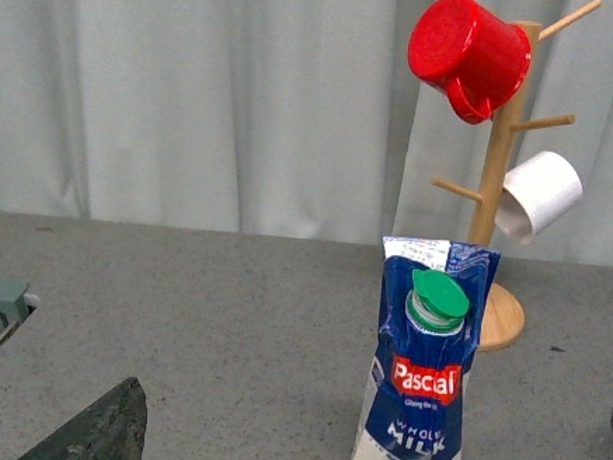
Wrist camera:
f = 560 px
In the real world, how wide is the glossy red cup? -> 9.3 centimetres.
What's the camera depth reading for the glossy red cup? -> 39.6 centimetres.
